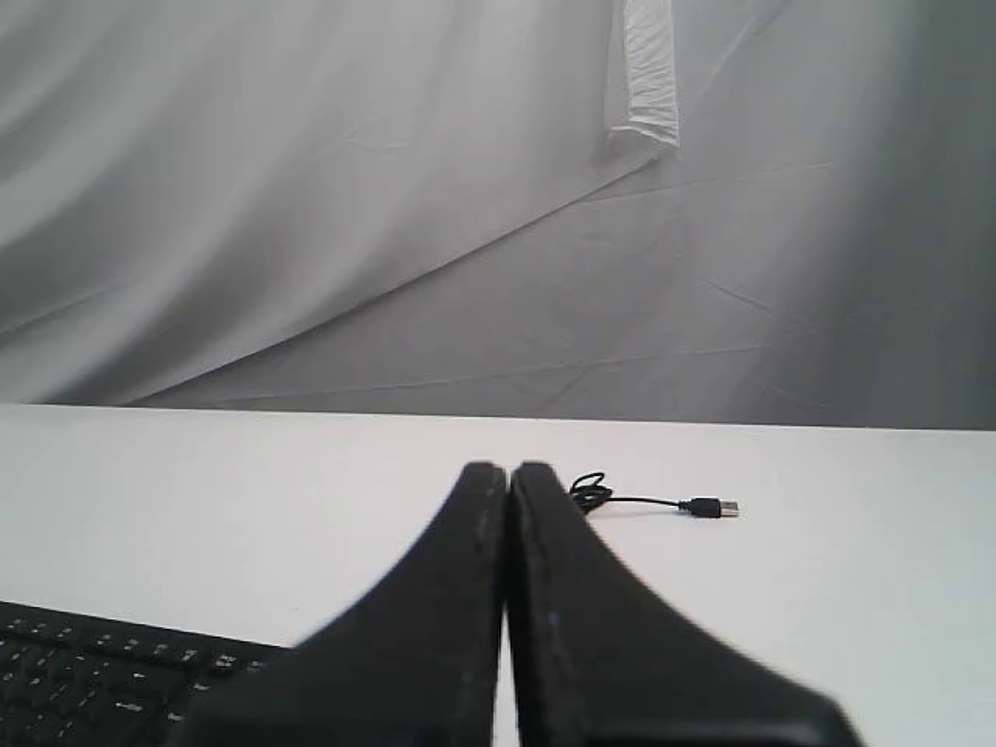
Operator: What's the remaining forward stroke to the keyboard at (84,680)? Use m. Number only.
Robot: 0.216
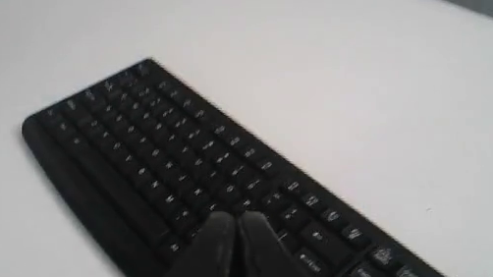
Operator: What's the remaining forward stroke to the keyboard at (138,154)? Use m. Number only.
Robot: 0.261
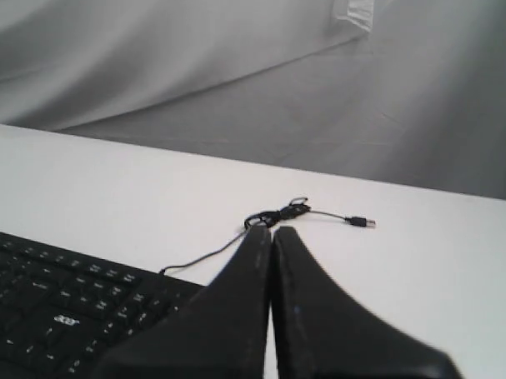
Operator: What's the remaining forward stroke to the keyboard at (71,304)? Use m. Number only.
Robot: 0.191
